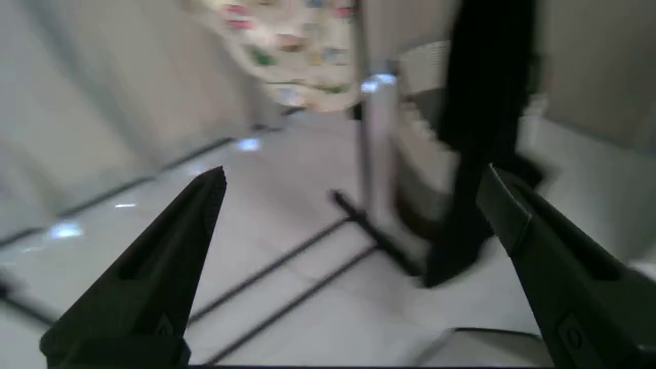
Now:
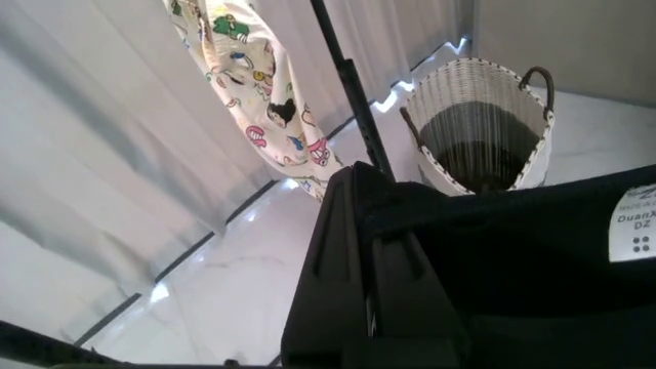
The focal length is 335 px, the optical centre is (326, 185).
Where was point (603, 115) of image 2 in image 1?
[563, 139]
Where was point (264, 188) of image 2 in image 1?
[218, 143]
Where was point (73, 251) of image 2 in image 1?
out of view
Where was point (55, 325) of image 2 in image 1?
out of view
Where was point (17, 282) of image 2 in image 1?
out of view
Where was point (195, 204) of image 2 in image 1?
[134, 138]
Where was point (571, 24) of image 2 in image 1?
[552, 47]
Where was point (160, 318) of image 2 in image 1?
[59, 257]
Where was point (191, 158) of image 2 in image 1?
[142, 84]
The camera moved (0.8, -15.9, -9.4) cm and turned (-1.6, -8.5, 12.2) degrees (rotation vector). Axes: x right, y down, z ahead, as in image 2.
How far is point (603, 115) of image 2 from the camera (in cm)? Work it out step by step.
In image 1: (563, 139)
Lens distortion: small
Corrected for the turn = (563, 139) rotated by (1.6, 8.5, -12.2) degrees = (629, 61)
Shift in y = 61 - 115 = -54 px
Pixels from centre = 61 - 185 = -124 px
Depth = (focal length * move down - pixels from centre * move ahead) / shift = (335 * (-15.9) - (-124) * (-9.4)) / (-54) = (-5326.5 - 1165.6) / (-54) = -6492.1 / (-54) = 120.2 cm
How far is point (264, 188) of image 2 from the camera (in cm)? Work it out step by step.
In image 1: (218, 143)
Lens distortion: small
Corrected for the turn = (218, 143) rotated by (1.6, 8.5, -12.2) degrees = (263, 153)
Shift in y = 153 - 188 = -35 px
Pixels from centre = 153 - 185 = -32 px
Depth = (focal length * move down - pixels from centre * move ahead) / shift = (335 * (-15.9) - (-32) * (-9.4)) / (-35) = (-5326.5 - 300.8) / (-35) = -5627.3 / (-35) = 160.8 cm
